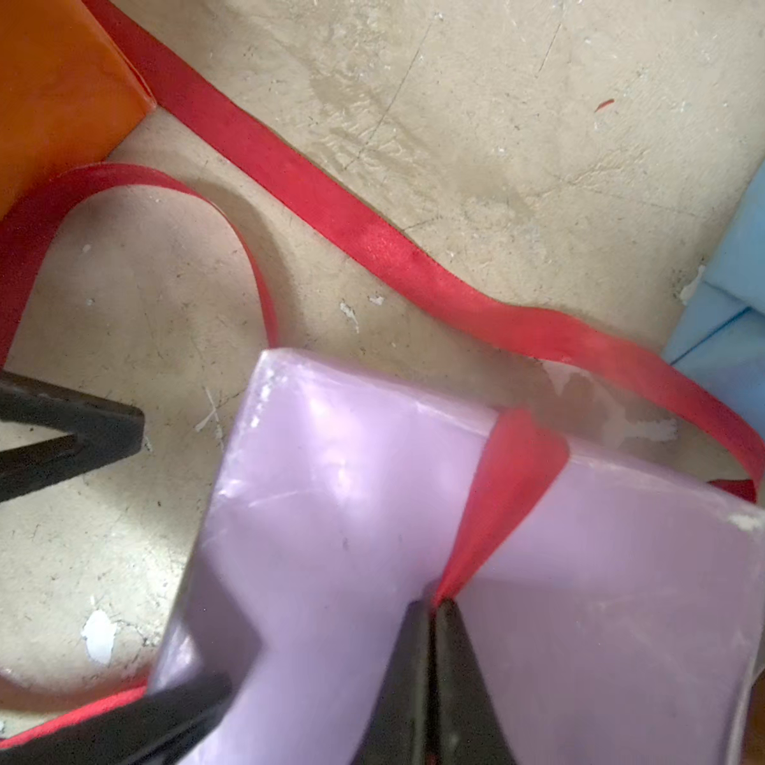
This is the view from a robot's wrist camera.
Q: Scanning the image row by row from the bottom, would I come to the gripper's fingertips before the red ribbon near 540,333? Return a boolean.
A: True.
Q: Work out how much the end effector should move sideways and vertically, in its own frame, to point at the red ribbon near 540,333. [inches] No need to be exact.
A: It's 2 in right and 1 in up in the gripper's frame.
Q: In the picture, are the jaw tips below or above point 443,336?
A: In the picture, the jaw tips are below point 443,336.
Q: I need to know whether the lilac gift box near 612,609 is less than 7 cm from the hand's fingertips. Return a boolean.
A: True
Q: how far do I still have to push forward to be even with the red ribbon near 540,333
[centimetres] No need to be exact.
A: That'd be 11 cm.
